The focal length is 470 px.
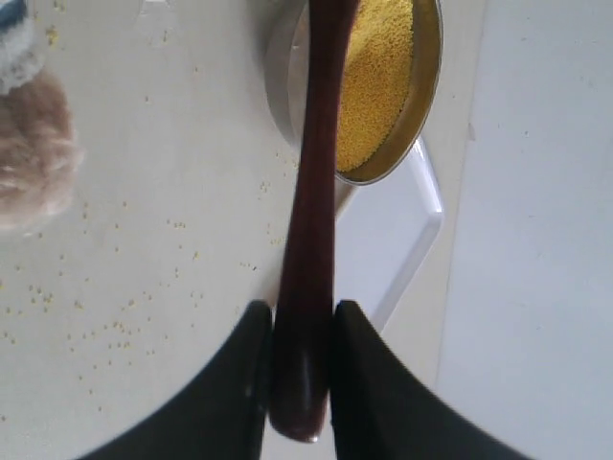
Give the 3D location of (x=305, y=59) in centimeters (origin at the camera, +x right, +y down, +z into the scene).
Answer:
(0.0, -7.9, 25.0)

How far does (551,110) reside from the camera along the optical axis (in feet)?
1.627

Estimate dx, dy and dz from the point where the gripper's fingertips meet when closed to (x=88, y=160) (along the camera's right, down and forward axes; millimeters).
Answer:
(-108, -57, 118)

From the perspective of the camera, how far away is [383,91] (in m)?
0.339

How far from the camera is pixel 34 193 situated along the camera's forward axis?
13.2cm

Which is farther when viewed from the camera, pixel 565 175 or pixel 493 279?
pixel 493 279

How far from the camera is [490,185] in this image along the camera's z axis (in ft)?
1.890

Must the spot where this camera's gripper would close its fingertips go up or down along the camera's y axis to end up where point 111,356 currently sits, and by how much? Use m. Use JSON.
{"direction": "down", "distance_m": 0.055}

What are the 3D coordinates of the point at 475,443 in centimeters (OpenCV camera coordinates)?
(2.3, 3.1, 6.3)

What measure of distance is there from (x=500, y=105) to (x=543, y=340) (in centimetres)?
29.9

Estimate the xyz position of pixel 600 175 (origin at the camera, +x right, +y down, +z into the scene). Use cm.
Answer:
(30.0, -3.5, 48.4)

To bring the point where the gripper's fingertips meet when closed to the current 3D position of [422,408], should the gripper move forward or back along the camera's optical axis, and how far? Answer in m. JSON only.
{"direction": "back", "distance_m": 0.047}

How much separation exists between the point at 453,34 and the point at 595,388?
0.446 m

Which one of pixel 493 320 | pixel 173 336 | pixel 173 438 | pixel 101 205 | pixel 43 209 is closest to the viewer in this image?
pixel 173 438

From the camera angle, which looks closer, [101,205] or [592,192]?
[101,205]

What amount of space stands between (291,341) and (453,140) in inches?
19.34

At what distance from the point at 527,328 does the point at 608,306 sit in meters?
0.109

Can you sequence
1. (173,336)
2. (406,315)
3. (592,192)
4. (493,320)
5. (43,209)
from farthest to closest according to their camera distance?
(493,320) > (406,315) > (592,192) > (173,336) > (43,209)

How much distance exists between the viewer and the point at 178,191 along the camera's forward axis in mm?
284

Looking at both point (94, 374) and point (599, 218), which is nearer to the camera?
point (94, 374)

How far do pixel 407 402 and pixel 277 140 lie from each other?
0.273m

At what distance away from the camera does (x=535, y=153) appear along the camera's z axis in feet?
1.718

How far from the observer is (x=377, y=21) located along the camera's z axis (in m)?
0.302

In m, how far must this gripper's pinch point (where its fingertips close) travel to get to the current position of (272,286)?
0.260

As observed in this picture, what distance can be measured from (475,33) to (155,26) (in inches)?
15.22

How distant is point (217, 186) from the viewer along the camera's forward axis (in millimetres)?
305

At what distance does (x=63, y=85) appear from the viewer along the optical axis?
0.720 feet
